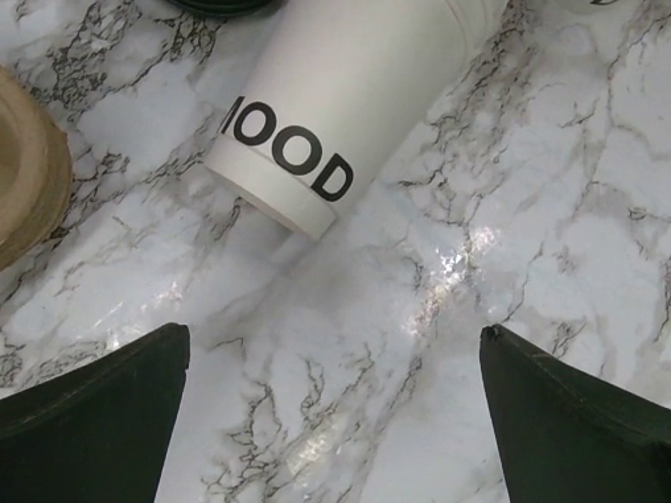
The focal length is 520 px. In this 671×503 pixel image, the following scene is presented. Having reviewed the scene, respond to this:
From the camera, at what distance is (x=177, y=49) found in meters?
0.27

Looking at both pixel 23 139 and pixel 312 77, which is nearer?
pixel 23 139

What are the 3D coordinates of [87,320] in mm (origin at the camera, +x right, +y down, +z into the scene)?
(-116, 32, 245)

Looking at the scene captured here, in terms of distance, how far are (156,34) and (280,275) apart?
0.443 feet

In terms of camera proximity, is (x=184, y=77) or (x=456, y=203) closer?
(x=184, y=77)

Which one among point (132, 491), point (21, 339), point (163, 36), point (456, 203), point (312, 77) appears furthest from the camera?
point (456, 203)

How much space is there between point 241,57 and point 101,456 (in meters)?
0.22

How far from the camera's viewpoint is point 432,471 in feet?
0.90

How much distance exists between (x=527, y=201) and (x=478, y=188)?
3.2cm

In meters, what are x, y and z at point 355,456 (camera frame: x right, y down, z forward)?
(0.011, 0.107, 0.266)

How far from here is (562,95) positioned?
12.35 inches

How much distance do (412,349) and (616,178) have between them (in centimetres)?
17.0

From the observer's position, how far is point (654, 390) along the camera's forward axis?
0.31m

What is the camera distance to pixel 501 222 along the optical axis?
29.7 centimetres

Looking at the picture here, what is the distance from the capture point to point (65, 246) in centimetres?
24.6

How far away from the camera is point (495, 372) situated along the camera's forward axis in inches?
5.16

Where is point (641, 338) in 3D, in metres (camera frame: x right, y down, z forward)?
(0.190, 0.054, 0.311)

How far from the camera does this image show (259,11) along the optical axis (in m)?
0.28

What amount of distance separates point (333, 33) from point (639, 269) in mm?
241

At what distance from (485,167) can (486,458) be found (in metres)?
0.17

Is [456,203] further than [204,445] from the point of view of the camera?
Yes

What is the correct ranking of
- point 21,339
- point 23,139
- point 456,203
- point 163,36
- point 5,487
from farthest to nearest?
1. point 456,203
2. point 163,36
3. point 21,339
4. point 23,139
5. point 5,487

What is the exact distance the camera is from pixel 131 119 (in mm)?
258
